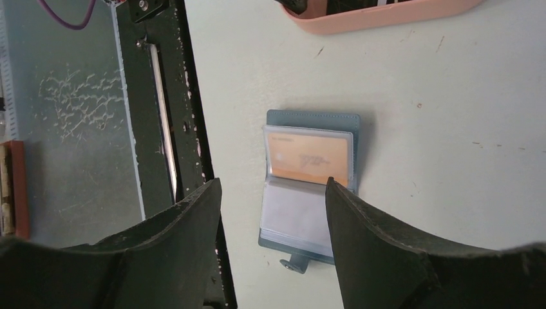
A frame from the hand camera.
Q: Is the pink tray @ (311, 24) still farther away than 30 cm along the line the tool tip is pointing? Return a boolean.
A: False
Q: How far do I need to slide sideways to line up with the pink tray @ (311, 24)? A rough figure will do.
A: Right: 4 cm.
